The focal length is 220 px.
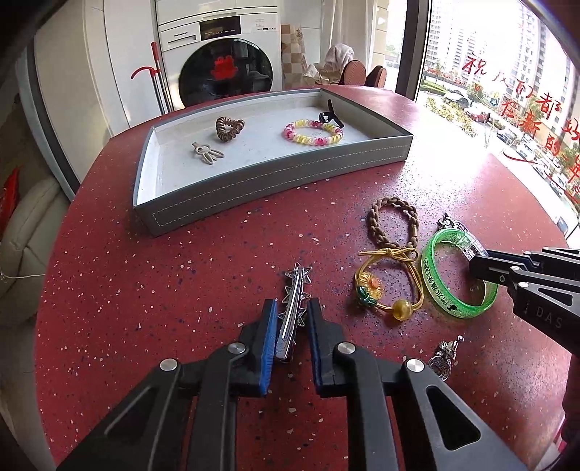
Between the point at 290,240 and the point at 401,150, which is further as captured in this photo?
the point at 401,150

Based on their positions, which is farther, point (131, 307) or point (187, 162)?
point (187, 162)

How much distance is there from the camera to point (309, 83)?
856mm

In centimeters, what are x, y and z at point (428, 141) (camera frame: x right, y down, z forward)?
(21.9, -17.3, 28.3)

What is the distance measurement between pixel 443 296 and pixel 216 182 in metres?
0.180

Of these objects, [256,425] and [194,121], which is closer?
[256,425]

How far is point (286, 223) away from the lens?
17.3cm

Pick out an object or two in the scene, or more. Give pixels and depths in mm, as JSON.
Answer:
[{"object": "silver star-studded hair clip", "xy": [294, 304], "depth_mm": 124}, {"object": "grey stitched tray", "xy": [275, 180], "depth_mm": 181}]

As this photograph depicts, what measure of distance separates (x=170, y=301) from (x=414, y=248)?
0.173 m

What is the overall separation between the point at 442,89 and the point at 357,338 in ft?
18.437

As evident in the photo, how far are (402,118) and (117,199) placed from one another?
0.482 metres

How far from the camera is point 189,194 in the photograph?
0.152 meters

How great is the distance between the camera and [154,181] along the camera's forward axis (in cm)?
20.9

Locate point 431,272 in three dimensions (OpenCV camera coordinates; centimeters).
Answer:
(9.5, 1.7, 13.1)

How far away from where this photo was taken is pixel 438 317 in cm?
12.3

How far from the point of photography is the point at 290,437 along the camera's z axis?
0.086m

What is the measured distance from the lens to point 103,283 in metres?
0.140

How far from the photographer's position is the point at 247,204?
186 mm
